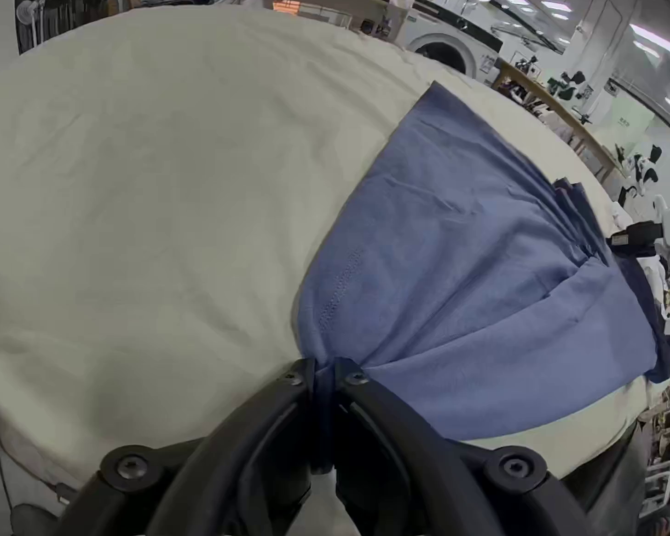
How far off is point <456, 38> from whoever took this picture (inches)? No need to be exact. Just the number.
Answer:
38
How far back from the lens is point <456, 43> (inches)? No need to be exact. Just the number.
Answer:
39
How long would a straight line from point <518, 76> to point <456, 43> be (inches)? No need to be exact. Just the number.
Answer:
18
